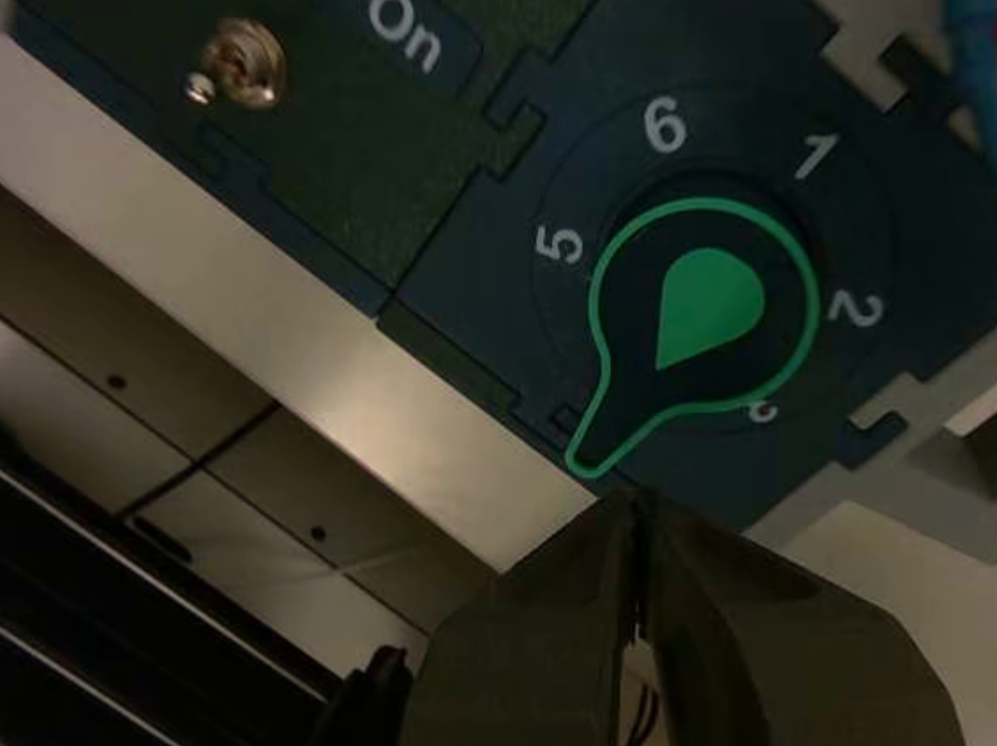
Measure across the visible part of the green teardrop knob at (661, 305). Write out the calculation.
Physical size ≈ 4.0 cm
Endpoints: (624, 225), (712, 412)
Size in the image = √((712 - 624)² + (412 - 225)²) = 207 px
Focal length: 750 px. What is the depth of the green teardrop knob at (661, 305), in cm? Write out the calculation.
Depth = focal length · physical size / size in the image = 750 · 4.0 / 207 = 14.5 cm
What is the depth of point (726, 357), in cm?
14.0
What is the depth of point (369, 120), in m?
0.155
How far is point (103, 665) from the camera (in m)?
0.308
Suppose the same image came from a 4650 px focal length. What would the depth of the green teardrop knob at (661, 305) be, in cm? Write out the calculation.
Depth = focal length · physical size / size in the image = 4650 · 4.0 / 207 = 89.9 cm
